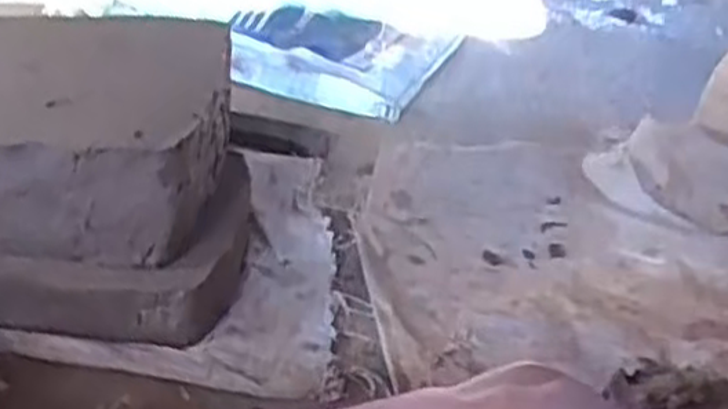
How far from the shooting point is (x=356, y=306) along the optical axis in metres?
0.824

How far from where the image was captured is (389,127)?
1.106m

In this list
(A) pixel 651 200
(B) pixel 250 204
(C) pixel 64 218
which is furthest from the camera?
(A) pixel 651 200

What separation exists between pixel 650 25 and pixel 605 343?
794 mm

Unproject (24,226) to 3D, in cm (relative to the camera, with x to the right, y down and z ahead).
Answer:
(-25.5, 1.7, 71.7)

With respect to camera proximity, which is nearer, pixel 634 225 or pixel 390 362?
pixel 390 362

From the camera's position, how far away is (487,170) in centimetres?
102.3

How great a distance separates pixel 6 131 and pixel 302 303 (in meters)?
0.274

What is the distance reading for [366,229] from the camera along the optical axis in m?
0.917

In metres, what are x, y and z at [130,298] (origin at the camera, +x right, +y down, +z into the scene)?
(-0.179, 0.072, 0.736)

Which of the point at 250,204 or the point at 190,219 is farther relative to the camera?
the point at 250,204

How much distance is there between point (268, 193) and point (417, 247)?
15.1cm

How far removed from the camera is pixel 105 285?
28.87 inches

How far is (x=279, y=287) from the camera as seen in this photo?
2.706 ft

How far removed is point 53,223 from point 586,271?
18.96 inches

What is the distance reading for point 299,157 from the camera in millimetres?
999

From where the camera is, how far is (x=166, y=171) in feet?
2.237

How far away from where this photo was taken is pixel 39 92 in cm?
72.8

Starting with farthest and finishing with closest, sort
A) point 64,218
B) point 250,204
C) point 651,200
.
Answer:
point 651,200 → point 250,204 → point 64,218

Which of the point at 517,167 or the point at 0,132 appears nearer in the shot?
the point at 0,132

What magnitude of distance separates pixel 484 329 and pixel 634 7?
87.8 cm

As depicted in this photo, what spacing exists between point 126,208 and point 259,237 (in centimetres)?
22.0

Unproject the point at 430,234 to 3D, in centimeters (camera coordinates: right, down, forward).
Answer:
(6.3, 2.9, 93.6)
